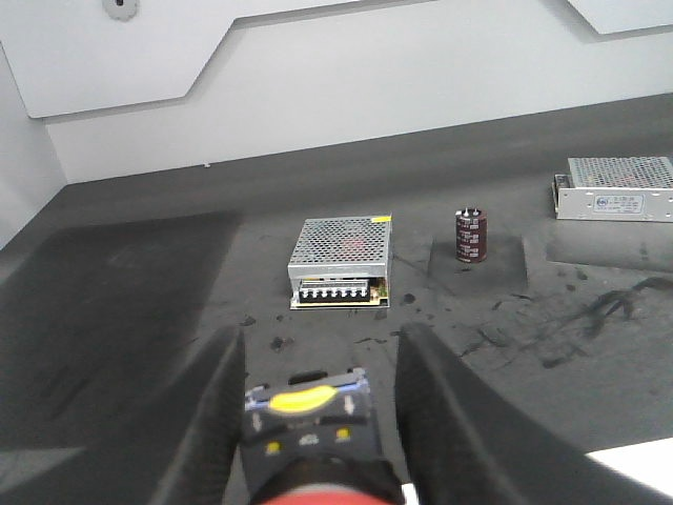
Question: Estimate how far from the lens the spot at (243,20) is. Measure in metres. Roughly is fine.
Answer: roughly 0.87 m

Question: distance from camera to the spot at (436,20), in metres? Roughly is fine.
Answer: roughly 0.90 m

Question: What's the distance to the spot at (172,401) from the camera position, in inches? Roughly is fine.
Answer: roughly 3 in

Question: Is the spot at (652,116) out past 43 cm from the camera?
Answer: yep

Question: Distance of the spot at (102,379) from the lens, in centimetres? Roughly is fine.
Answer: roughly 46 cm

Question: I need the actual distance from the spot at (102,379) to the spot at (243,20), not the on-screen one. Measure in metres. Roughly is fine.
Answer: roughly 0.64 m

